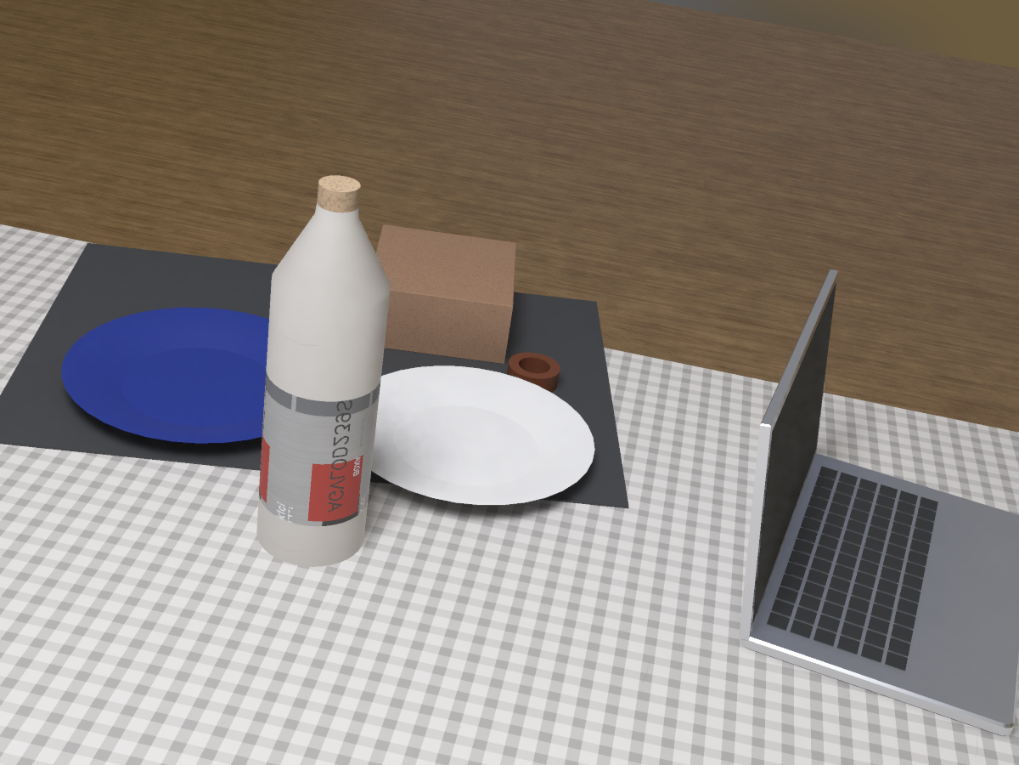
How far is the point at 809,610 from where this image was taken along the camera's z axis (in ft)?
3.769

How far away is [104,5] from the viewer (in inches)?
180.40

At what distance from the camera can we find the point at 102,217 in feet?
10.590

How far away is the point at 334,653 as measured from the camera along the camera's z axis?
104.7 centimetres

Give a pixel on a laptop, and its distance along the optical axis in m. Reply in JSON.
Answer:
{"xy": [876, 565], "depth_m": 1.217}

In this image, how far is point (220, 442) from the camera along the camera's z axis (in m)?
1.223

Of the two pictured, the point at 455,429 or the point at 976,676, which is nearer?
the point at 976,676

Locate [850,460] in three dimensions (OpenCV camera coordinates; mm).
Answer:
(334, 76, 1388)

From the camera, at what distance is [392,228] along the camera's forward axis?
1543mm

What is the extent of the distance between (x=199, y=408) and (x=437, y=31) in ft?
12.316

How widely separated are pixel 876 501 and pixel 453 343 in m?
0.445

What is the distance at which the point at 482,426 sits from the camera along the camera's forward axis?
4.386 ft

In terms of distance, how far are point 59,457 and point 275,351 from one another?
279mm

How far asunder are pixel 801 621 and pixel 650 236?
249.4 centimetres

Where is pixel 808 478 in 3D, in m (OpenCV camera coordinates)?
(0.281, 0.090, 1.326)

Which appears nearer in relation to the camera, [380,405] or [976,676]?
[976,676]

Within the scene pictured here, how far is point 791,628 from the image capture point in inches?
44.31
